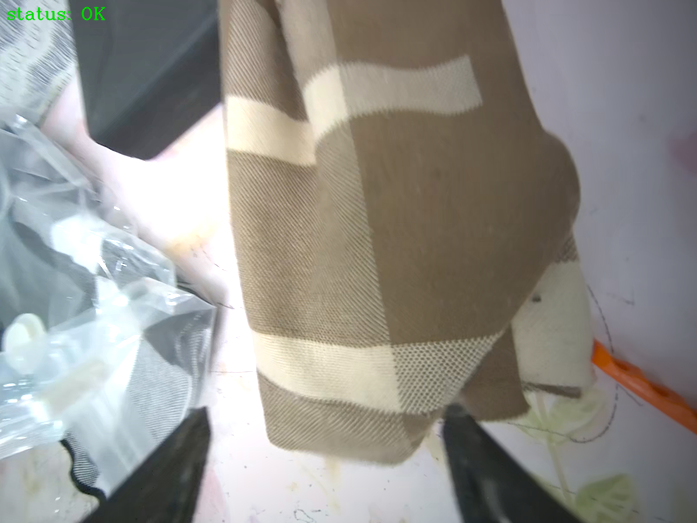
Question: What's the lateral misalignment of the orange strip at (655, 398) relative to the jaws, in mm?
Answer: right by 152

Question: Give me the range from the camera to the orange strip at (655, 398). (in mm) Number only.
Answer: 134

